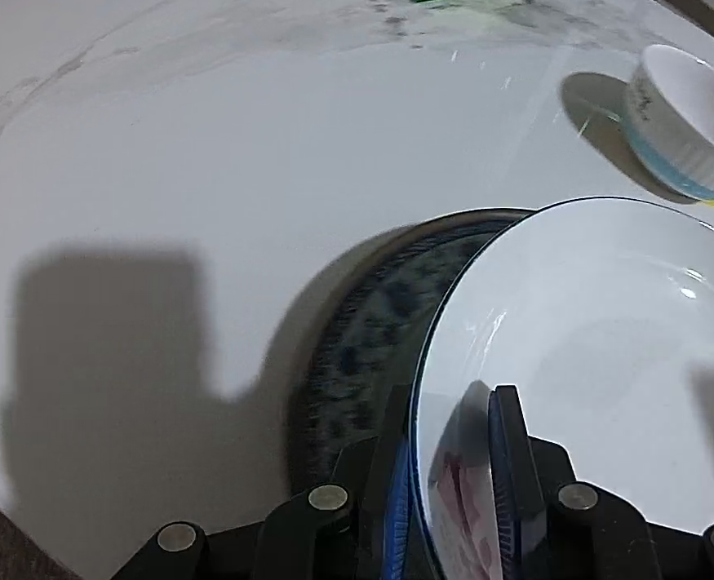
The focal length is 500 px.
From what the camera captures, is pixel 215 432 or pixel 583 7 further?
pixel 583 7

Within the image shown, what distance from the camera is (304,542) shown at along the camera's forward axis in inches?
2.76

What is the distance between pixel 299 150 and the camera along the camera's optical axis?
248 millimetres

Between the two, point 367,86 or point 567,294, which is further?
point 367,86

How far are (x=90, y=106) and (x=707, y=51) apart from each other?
23.80 inches

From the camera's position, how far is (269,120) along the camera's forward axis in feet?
0.84

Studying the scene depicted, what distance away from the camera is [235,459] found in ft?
0.56

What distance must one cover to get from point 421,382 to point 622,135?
28.4 centimetres

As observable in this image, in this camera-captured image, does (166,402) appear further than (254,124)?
No

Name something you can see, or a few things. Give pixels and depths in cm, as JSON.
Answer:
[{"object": "marble table", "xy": [216, 126], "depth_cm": 24.8}, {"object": "white floral plate", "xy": [624, 369], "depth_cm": 13.8}, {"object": "blue patterned plate", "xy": [365, 347], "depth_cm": 17.8}]

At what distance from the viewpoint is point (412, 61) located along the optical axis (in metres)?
0.30

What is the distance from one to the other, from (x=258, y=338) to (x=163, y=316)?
4.1 centimetres

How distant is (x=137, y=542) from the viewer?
152 millimetres

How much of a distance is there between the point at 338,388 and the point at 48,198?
174 millimetres

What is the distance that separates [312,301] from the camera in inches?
8.17

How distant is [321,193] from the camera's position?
23.6cm

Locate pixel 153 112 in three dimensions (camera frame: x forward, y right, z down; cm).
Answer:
(24.9, -11.6, -9.4)

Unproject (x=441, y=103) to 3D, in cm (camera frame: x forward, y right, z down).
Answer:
(28.2, 4.7, -11.2)
